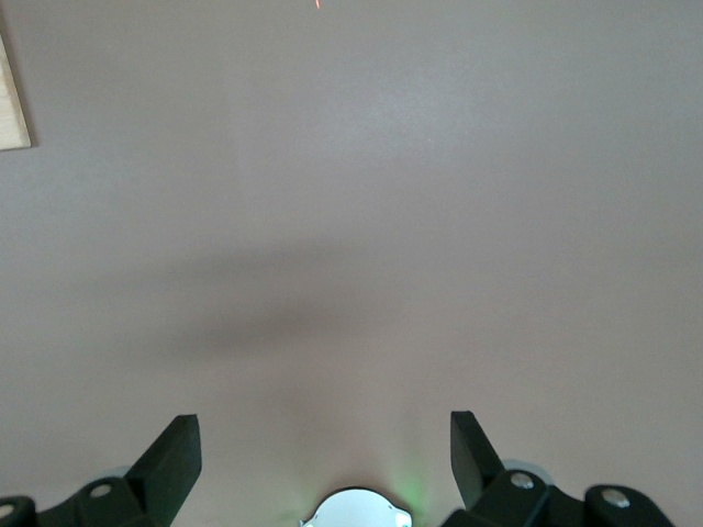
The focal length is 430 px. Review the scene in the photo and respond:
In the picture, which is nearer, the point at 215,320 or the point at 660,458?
the point at 215,320

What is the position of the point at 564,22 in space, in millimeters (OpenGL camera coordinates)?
(281, 325, -563)

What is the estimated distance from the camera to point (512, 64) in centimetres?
57.4

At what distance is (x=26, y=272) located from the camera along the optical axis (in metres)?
0.626

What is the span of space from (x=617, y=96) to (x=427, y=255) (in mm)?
342

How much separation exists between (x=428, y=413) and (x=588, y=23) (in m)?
0.609

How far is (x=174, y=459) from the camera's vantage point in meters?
0.128

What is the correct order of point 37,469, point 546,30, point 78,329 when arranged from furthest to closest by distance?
1. point 37,469
2. point 78,329
3. point 546,30

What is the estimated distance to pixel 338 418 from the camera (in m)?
0.686

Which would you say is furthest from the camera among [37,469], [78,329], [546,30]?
[37,469]

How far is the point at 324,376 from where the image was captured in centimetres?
66.9

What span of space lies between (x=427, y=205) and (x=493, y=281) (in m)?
0.154

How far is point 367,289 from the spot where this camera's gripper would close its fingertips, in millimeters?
478

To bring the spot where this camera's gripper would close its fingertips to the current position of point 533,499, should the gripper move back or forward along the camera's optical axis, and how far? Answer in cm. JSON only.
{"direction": "back", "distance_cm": 6.7}

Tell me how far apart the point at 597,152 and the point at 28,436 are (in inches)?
38.70

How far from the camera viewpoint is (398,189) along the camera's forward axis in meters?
0.609

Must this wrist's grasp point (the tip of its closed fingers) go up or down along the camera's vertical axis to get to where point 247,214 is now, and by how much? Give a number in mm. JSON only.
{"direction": "up", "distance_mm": 133}

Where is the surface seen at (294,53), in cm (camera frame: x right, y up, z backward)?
(-8.0, 28.5, -56.7)

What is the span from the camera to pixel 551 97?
23.00 inches

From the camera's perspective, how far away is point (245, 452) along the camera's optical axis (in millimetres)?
698

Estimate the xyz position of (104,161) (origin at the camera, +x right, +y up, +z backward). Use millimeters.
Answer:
(-351, 146, -594)

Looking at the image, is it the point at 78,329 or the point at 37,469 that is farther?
the point at 37,469

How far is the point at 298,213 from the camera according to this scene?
614mm

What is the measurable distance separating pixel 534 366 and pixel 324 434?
35.4cm

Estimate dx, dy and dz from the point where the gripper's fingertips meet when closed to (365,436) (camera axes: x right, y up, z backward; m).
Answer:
(0.029, -0.221, -0.531)

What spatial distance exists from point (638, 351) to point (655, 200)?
0.784 feet

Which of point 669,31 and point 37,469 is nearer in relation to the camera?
point 669,31
